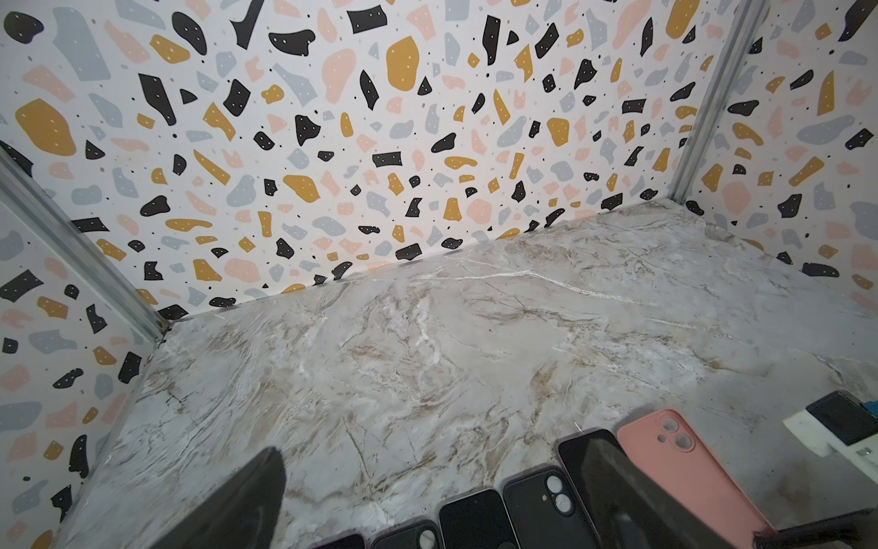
**Question:** Is it the black phone case at (574, 447) or the pink phone case at (681, 464) that's closer to the gripper fingers? Tell me briefly.
**Answer:** The black phone case is nearest.

